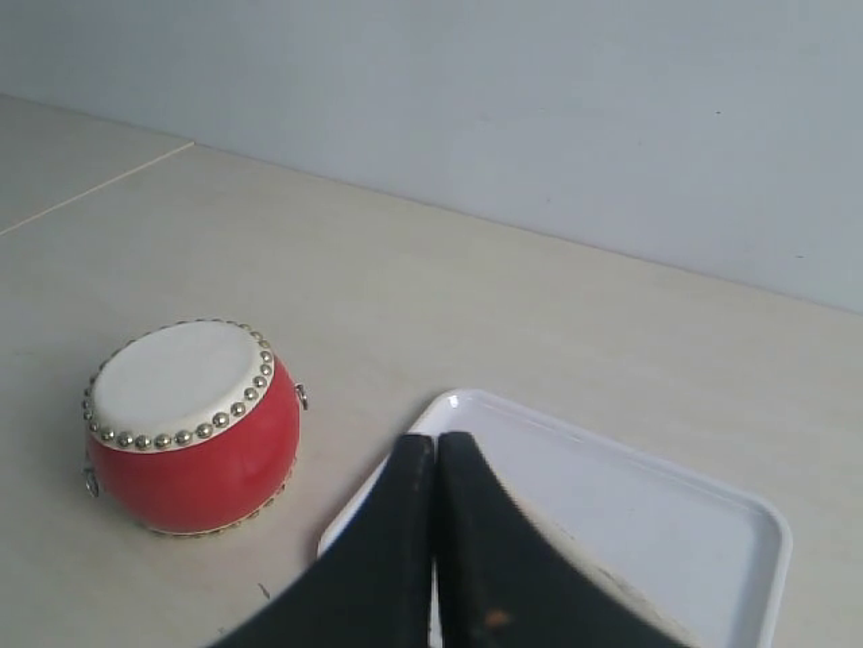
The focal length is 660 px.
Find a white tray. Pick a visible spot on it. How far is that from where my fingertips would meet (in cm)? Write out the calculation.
Where the fingertips would meet: at (438, 486), depth ~ 12.0 cm
White tray: at (703, 546), depth ~ 42.6 cm
Forward = object depth - fingertip depth = 42.6 - 12.0 = 30.6 cm
Right of the fingertips ~ 17.2 cm
Down from the fingertips ~ 12.3 cm
Total distance = sqrt(forward**2 + right**2 + down**2) = sqrt(30.6**2 + 17.2**2 + 12.3**2) = 37.2 cm
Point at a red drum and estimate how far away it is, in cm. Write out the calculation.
Pixel: (193, 408)
Edges: (191, 323), (199, 532)
Apparent size = sqrt((199 - 191)**2 + (532 - 323)**2) = 209 px
Real size ~ 14.2 cm
Depth = focal length * real size / apparent size = 660 * 14.2 / 209 = 44.8 cm
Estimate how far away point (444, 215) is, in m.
0.798
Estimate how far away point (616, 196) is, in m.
0.674
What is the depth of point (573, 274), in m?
0.682
